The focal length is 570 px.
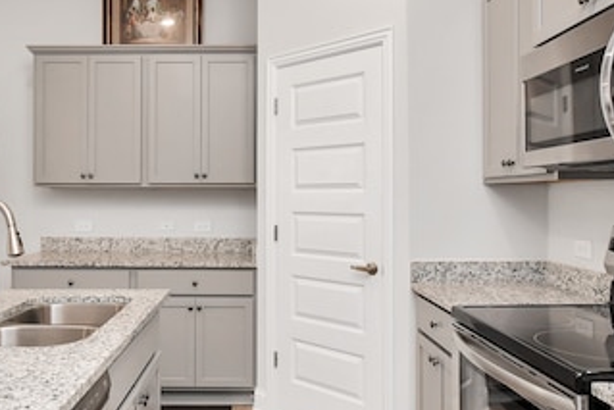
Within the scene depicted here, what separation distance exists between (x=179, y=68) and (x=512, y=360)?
2.86m

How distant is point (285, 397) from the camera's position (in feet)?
10.6

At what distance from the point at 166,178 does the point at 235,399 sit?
1.49m

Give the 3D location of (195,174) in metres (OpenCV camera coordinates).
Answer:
(-0.76, -0.21, 3.75)

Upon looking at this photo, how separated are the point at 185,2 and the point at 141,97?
32.3 inches

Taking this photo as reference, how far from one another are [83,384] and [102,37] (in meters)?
3.37

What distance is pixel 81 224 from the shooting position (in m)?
3.96

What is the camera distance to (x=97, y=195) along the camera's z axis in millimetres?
3964

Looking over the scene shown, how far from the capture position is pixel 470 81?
2787 mm

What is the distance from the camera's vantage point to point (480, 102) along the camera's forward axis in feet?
9.11

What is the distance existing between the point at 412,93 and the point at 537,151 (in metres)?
0.83

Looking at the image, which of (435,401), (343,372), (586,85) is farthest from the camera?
(343,372)

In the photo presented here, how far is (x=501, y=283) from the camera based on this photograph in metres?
2.71

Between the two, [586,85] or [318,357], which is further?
[318,357]

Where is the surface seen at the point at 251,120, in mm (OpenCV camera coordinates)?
(-384, -564, 3734)

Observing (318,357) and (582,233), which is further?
(318,357)

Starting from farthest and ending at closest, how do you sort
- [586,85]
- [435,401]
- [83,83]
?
[83,83]
[435,401]
[586,85]

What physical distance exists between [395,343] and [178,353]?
1.40m

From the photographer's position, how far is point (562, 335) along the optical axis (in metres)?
1.68

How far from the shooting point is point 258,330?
3364 millimetres

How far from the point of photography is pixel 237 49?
3.67m

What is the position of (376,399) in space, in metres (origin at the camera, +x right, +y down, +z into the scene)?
(0.32, 0.95, 2.85)

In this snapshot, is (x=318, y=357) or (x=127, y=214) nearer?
(x=318, y=357)
